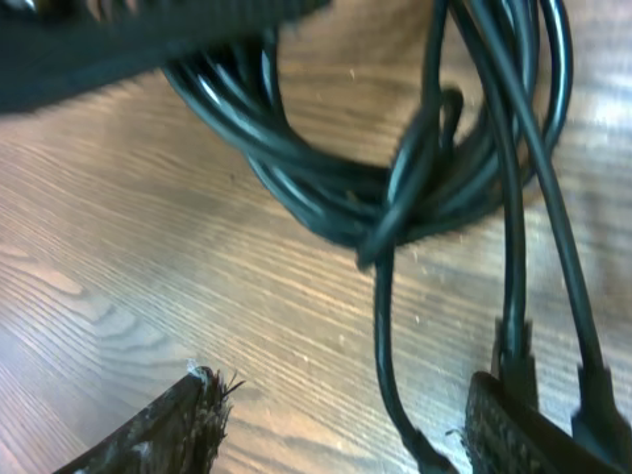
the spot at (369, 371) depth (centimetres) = 18.4
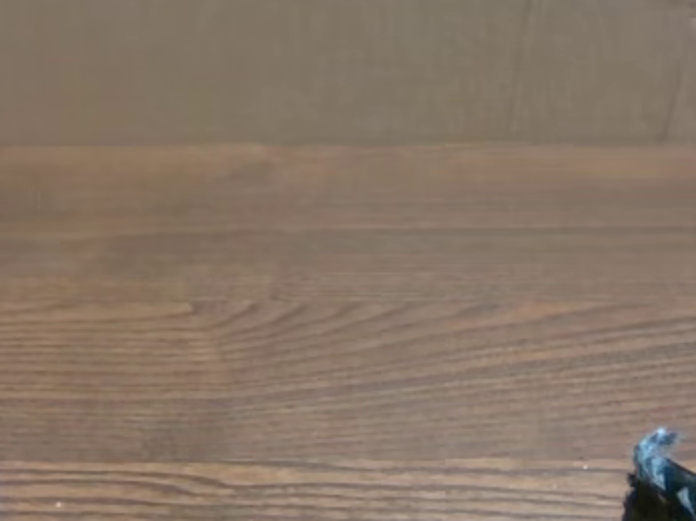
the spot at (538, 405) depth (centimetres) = 32.8
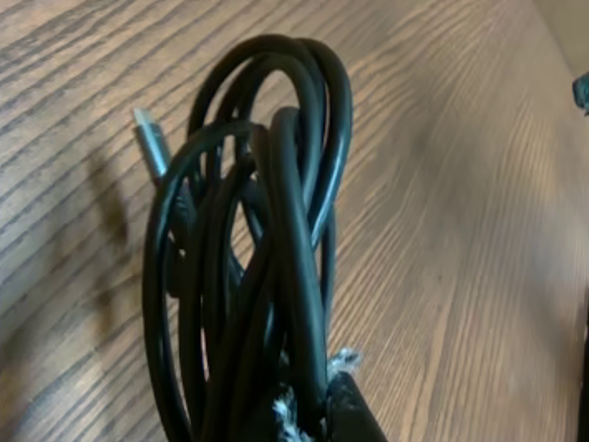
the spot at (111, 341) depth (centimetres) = 19.4
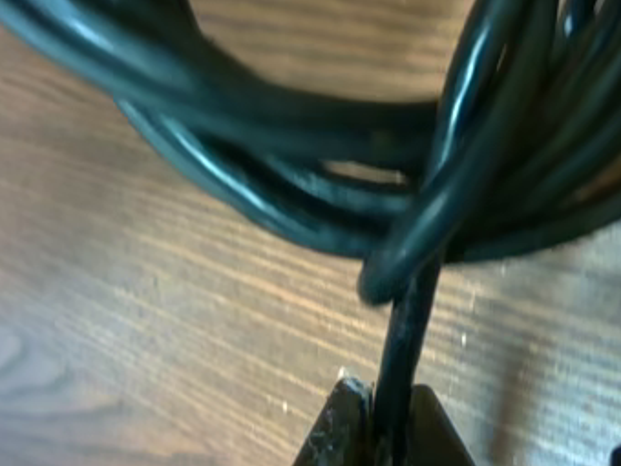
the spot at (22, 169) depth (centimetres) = 25.4
